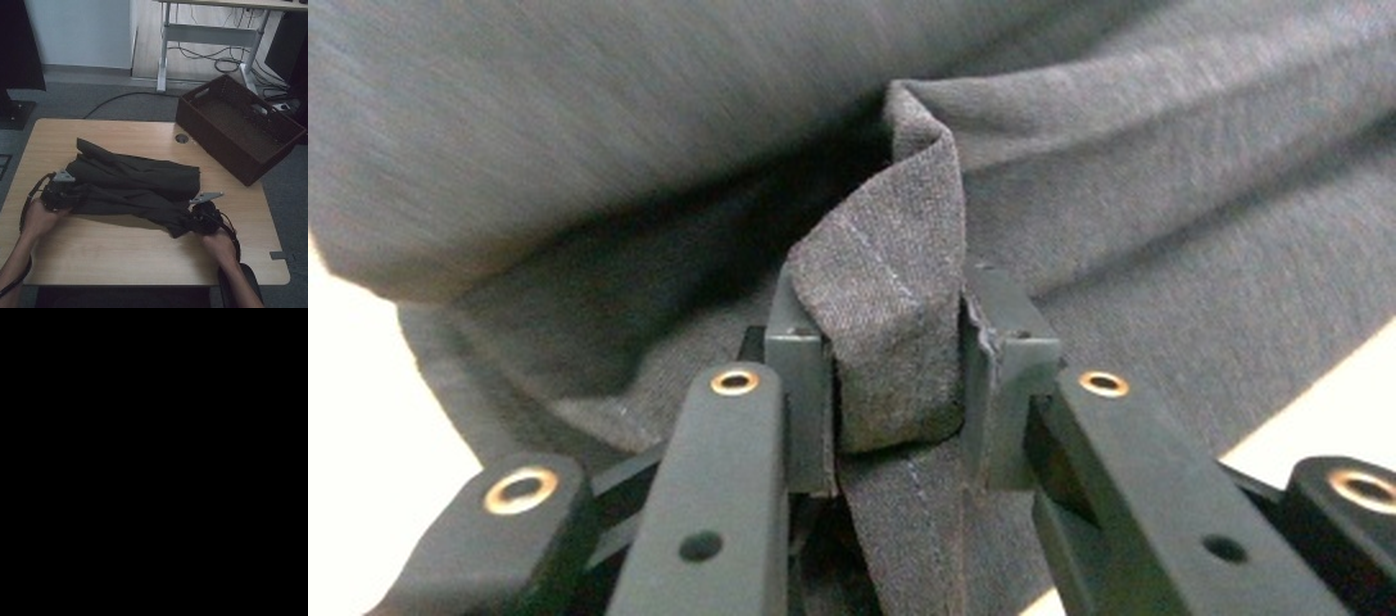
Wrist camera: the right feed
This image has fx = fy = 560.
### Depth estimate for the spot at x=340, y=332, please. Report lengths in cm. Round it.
I'd say 14 cm.

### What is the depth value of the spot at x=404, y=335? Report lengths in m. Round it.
Roughly 0.14 m.

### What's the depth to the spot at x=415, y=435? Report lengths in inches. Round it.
5 in from the camera.

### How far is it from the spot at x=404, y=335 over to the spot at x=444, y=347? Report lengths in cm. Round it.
~2 cm

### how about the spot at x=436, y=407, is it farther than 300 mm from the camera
no

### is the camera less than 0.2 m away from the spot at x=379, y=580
yes

